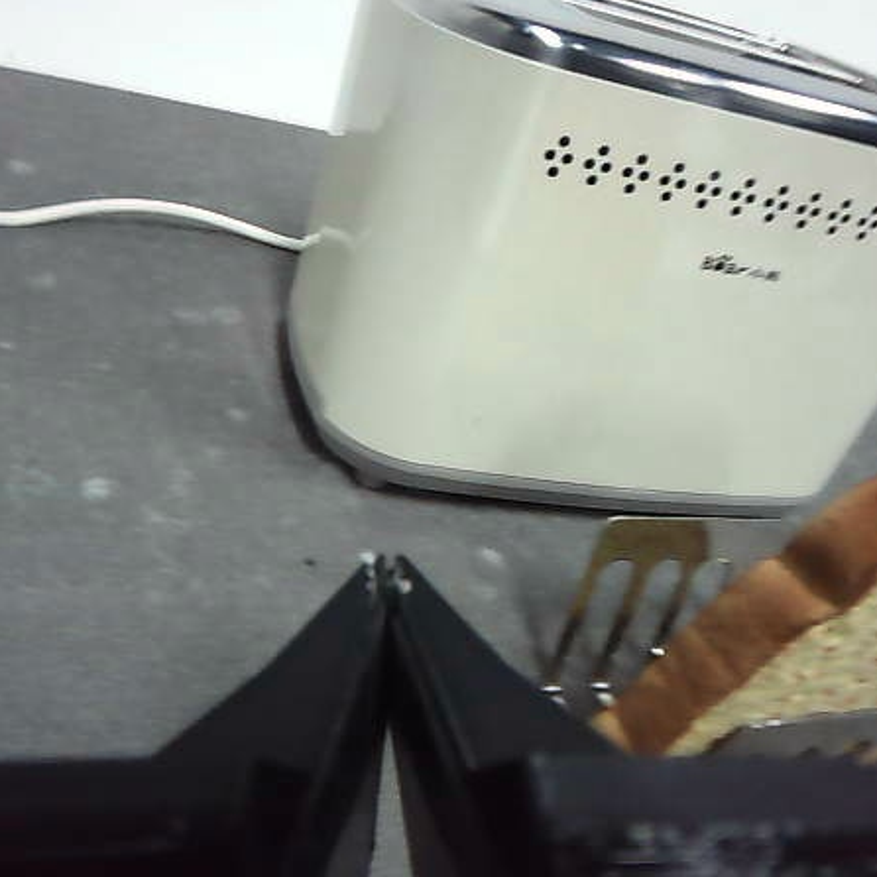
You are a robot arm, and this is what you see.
(1) Along the gripper's pointing direction, would the bread located at <876, 612> lie beyond a 3 cm advance?
(A) No
(B) Yes
Solution: (B) Yes
(2) What move in the plane perpendicular to the gripper's axis makes the tool tip face the toaster located at <640, 246> head-on?
(A) left by 8.2 cm, then up by 1.7 cm
(B) right by 8.2 cm, then up by 1.7 cm
Solution: (B) right by 8.2 cm, then up by 1.7 cm
(3) Lateral offset, tool tip to the bread located at <876, 612>?
(A) right by 9.8 cm
(B) left by 9.8 cm
Solution: (A) right by 9.8 cm
(4) With 8 cm more along my pointing direction, would I still be short of the toaster located at <640, 246>?
(A) Yes
(B) No
Solution: (A) Yes
